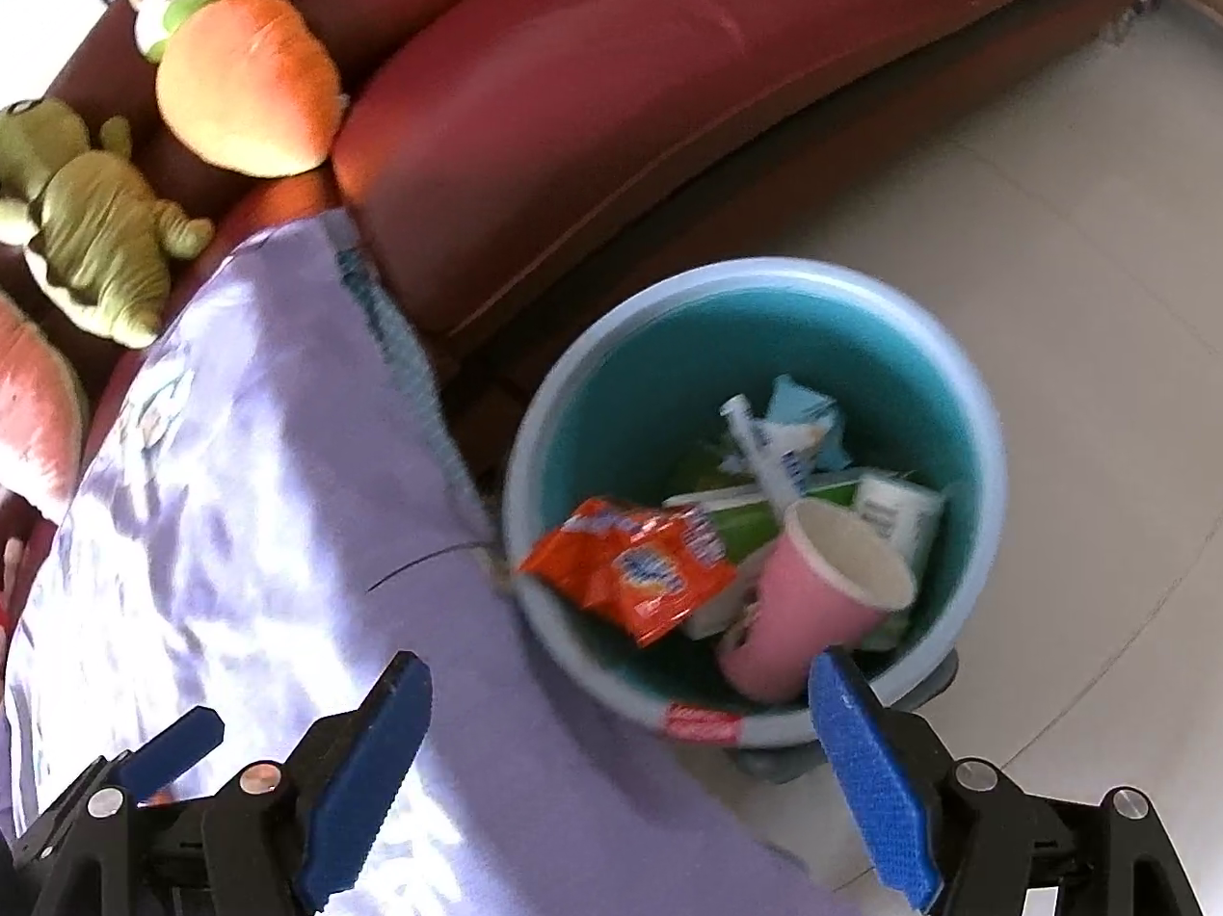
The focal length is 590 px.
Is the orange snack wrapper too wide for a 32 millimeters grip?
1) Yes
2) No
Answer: 1) Yes
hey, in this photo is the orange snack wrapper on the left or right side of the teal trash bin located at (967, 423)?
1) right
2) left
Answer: 2) left
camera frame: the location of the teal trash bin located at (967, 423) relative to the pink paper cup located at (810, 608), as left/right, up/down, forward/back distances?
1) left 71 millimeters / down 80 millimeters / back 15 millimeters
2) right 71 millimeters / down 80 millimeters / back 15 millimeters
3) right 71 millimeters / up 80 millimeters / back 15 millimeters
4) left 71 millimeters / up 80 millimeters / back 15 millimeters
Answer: 3) right 71 millimeters / up 80 millimeters / back 15 millimeters
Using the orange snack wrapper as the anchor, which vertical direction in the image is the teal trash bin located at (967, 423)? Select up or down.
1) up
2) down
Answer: 1) up
